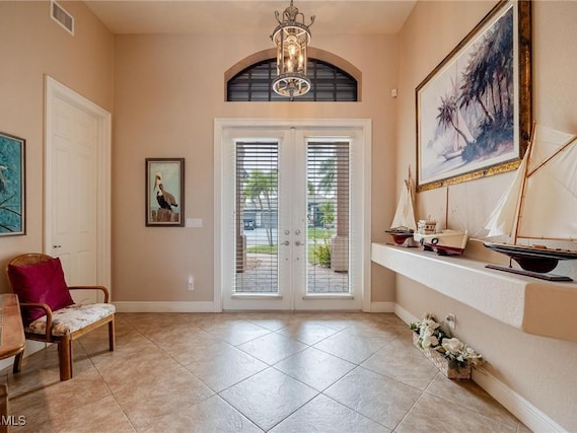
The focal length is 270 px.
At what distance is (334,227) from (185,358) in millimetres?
2266

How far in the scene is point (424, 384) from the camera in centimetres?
205

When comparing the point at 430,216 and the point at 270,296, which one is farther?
the point at 270,296

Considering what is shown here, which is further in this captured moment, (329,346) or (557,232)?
(329,346)

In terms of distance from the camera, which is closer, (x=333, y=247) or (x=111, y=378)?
(x=111, y=378)

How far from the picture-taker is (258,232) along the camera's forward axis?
3554 millimetres

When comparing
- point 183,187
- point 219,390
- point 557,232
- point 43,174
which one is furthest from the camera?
point 183,187

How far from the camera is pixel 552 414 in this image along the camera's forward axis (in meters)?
1.56

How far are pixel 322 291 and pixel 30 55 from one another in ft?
12.8

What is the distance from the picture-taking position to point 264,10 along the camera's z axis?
122 inches

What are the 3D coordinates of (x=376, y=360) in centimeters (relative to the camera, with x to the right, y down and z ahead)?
(78, 127, 239)

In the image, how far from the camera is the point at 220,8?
10.0ft

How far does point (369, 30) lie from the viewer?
347cm

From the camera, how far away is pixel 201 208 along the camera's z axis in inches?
138

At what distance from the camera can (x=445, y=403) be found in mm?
1872

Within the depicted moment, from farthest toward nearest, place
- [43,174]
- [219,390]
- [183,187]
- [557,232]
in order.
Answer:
[183,187], [43,174], [219,390], [557,232]

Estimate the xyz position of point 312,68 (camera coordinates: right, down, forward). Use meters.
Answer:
(0.33, -2.05, 3.72)

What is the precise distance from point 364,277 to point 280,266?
113cm

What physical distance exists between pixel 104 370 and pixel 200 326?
104 centimetres

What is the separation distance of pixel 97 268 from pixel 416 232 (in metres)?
3.77

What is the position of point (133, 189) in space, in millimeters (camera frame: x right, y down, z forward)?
(-2039, -361, 3451)

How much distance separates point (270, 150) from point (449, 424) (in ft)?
10.2

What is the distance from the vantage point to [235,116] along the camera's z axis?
11.4ft
